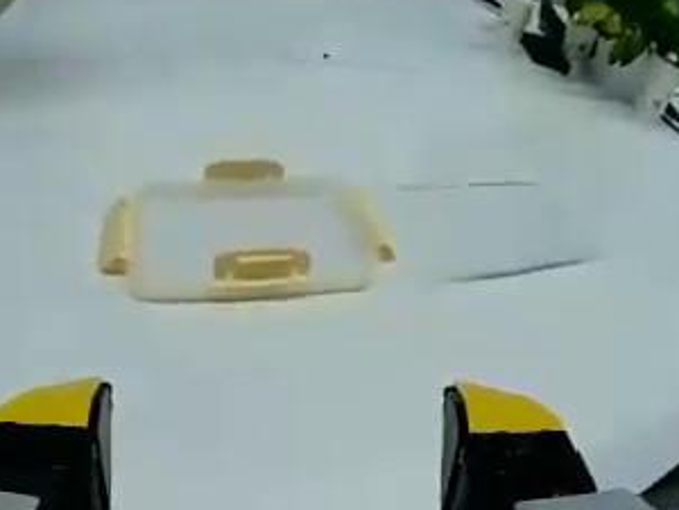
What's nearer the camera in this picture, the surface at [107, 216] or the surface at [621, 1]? surface at [107, 216]
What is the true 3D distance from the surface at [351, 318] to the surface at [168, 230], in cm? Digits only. 14.4
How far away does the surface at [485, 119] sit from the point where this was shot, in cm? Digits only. 55.2
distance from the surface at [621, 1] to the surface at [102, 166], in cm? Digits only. 81.4
